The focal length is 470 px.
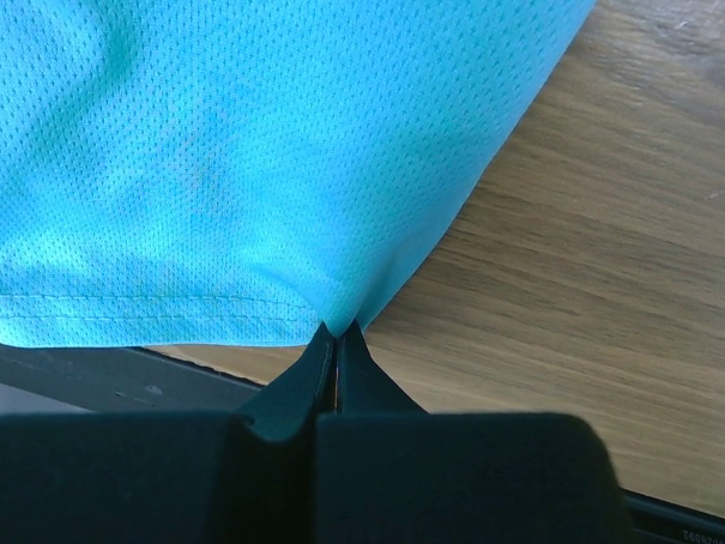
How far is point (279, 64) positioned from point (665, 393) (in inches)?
5.61

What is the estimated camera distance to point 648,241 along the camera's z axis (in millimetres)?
97

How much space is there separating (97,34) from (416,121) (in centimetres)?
5.4

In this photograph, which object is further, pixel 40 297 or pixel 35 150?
pixel 40 297

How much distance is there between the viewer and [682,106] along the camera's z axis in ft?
0.243

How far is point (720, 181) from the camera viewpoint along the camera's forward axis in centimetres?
8.3

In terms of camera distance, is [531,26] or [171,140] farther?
[171,140]

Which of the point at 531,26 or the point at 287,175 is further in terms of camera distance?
the point at 287,175

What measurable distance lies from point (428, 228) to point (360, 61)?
0.127 feet

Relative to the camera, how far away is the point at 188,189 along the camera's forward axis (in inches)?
4.05

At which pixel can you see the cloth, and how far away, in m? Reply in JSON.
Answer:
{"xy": [248, 134], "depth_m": 0.091}

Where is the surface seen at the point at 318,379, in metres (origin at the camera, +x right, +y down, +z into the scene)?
(-0.009, 0.022, 0.096)

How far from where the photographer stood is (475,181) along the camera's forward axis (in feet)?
0.306

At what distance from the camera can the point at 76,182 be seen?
0.100 meters

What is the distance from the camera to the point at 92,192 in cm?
10.2

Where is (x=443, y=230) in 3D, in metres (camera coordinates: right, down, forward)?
(0.018, -0.009, 0.105)

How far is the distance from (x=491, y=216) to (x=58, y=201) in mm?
96

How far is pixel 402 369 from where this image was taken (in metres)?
0.169
